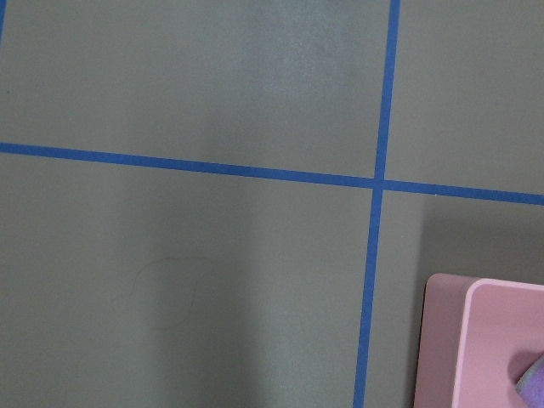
The spot at pixel (514,345) appears at a camera distance of 370mm.
The spot at pixel (76,137) has a depth from the camera of 392mm.
The range from the camera to the spot at pixel (379,179) is 384mm.
In this image, the depth of the spot at pixel (397,22) is roughly 391mm.
